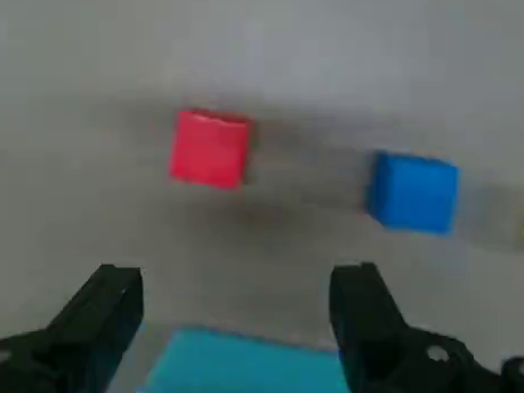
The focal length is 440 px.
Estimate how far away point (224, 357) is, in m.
0.347
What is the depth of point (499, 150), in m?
0.356
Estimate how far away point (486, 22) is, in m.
0.344
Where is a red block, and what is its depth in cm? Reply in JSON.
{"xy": [210, 150], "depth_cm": 31.9}
